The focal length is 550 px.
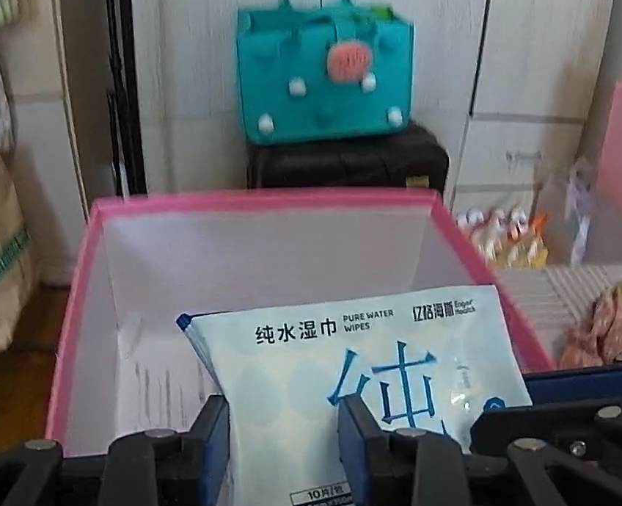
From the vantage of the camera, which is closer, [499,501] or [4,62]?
[499,501]

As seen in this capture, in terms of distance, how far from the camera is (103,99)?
1.242 meters

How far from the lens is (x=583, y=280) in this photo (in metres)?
0.462

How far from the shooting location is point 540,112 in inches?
46.93

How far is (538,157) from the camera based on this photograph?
127.0 cm

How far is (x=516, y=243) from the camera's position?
50.09 inches

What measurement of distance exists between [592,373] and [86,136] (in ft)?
4.026

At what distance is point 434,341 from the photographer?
18.6cm

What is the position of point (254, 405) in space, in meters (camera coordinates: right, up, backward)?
(-0.017, -0.045, -0.158)

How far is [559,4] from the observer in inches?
40.68

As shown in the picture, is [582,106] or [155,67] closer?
[155,67]

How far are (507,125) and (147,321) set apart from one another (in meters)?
1.084

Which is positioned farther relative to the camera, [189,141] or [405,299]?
[189,141]

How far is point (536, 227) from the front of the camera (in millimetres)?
1289

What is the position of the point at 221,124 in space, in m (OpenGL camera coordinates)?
(-0.177, 0.258, -1.067)

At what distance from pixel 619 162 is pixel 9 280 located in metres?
1.273

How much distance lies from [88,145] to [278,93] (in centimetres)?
57.8
